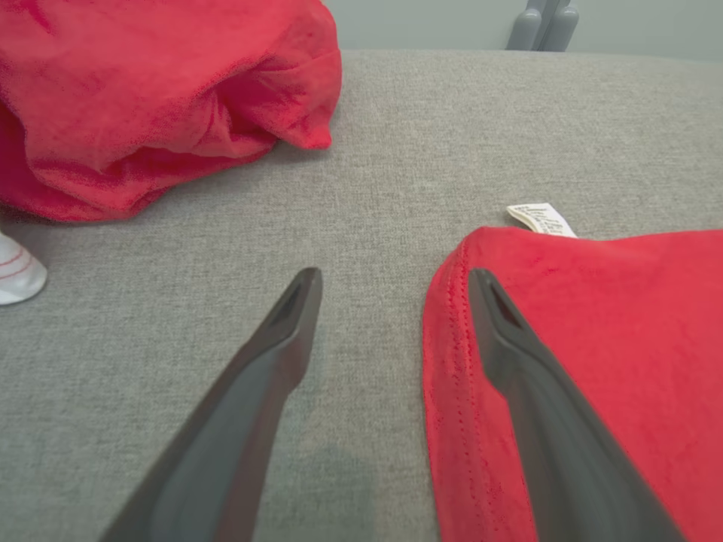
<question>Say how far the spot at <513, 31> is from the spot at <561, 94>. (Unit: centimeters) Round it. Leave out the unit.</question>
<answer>37</answer>
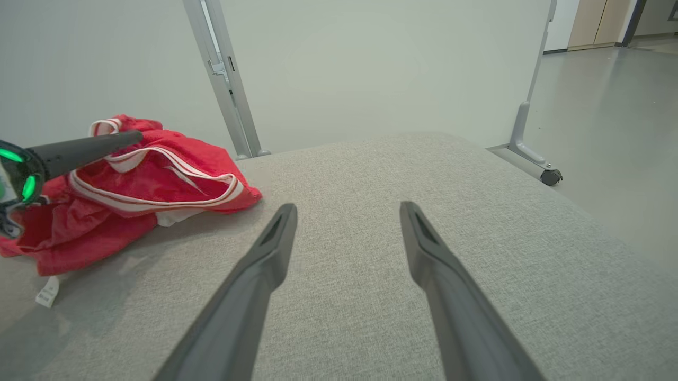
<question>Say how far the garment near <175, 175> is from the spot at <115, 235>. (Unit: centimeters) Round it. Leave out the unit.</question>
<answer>8</answer>
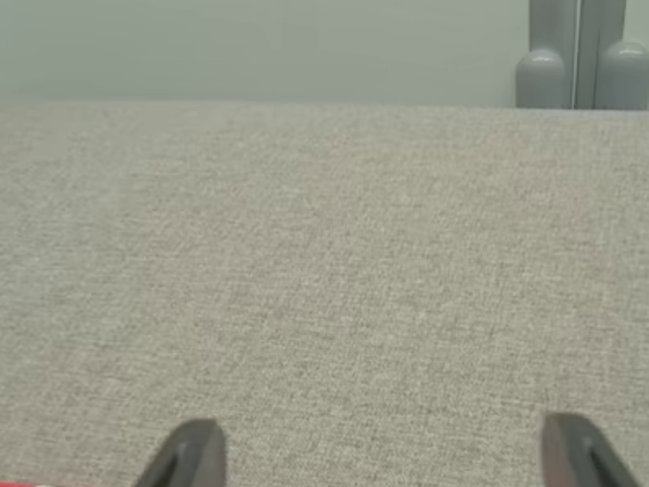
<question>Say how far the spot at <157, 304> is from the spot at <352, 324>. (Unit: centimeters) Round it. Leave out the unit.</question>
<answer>7</answer>
